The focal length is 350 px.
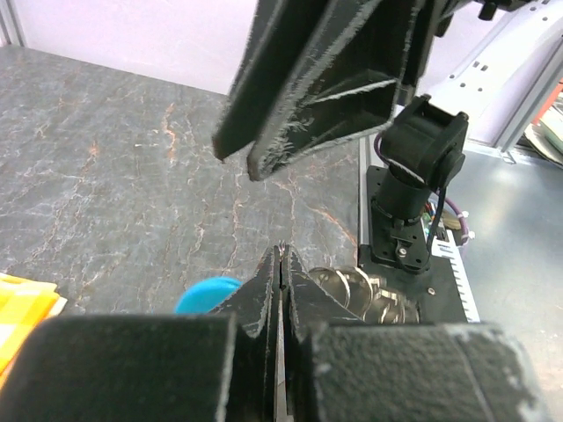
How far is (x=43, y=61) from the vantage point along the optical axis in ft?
2.082

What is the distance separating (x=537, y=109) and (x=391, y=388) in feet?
2.591

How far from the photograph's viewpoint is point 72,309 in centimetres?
29.3

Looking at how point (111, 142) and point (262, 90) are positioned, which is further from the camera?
point (111, 142)

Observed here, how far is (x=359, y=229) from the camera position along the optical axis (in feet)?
1.441

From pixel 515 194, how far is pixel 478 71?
290 millimetres

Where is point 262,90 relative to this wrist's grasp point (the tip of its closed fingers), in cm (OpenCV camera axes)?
(-0.9, -7.3, 0.7)

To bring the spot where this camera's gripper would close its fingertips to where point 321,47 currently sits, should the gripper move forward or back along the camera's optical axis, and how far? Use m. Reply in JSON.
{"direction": "back", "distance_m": 0.019}

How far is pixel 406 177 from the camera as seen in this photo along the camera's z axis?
0.404m

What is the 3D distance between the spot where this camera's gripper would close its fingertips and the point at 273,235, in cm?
25.4

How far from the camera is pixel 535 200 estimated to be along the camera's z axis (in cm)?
56.4

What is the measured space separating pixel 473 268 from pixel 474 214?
12.0 centimetres

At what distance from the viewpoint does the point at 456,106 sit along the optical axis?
36.6 centimetres

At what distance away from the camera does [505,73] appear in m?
0.363

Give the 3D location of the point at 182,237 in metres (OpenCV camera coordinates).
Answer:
(-0.113, 0.028, 0.374)

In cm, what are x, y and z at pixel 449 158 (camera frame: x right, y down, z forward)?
(17.1, -5.6, 36.2)

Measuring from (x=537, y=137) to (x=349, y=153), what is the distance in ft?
1.450

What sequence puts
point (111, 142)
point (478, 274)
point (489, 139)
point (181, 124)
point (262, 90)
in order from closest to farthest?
point (262, 90), point (478, 274), point (111, 142), point (181, 124), point (489, 139)

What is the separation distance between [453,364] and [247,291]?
0.072 metres

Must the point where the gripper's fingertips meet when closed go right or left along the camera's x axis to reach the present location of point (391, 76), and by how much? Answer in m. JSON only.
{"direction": "right", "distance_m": 0.050}

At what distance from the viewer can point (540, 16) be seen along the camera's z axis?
0.369 metres

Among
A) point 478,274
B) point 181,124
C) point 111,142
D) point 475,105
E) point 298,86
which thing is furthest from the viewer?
point 181,124

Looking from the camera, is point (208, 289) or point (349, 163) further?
point (349, 163)

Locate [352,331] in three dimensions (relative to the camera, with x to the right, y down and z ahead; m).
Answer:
(0.006, 0.011, 0.033)

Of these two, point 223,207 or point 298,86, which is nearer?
point 298,86

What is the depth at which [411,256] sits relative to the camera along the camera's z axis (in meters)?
0.401

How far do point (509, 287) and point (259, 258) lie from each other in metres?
0.298
